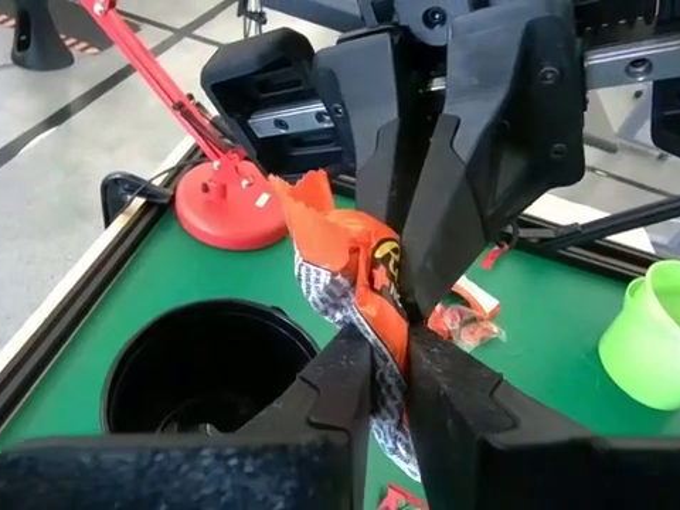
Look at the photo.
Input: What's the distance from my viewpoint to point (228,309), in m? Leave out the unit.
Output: 0.35
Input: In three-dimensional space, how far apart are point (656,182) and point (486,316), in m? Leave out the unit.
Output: 3.01
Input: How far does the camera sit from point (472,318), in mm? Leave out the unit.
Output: 532
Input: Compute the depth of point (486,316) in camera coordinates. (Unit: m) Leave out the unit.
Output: 0.54
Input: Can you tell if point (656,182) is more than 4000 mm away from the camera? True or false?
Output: False
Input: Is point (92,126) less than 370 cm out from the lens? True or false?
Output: True
